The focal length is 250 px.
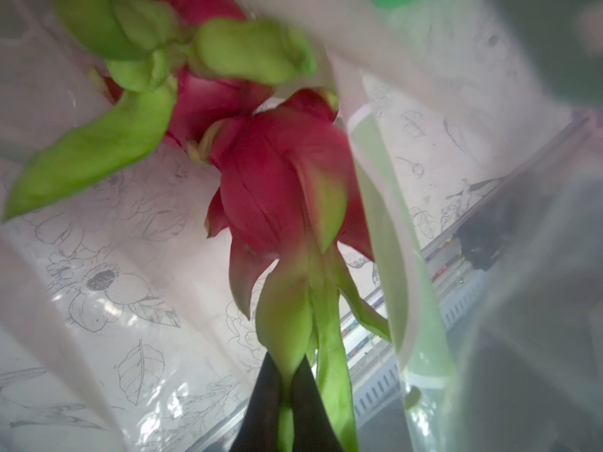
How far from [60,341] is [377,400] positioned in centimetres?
36.9

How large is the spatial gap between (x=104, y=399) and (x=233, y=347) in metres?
0.121

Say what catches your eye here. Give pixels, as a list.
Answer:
- bag (524, 313)
- magenta dragon fruit (274, 183)

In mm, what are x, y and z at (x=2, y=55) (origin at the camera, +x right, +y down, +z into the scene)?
(-234, -126, 182)

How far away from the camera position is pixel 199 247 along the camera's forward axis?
0.828 ft

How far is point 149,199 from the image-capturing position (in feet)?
0.759

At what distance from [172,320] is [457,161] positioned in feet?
1.422

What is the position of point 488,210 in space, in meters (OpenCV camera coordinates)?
(0.304, -0.025, 0.431)

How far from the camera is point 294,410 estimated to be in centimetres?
6.8

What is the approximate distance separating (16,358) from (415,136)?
482mm

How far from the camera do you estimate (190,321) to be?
25.3cm

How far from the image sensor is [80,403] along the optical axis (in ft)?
0.723

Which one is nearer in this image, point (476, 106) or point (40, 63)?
point (40, 63)

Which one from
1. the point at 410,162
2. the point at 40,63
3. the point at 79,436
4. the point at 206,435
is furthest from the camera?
the point at 410,162

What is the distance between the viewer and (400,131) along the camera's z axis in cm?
35.0

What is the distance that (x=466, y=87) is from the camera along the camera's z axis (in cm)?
39.4

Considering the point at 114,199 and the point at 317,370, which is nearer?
the point at 317,370

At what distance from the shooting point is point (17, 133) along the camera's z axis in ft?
0.621
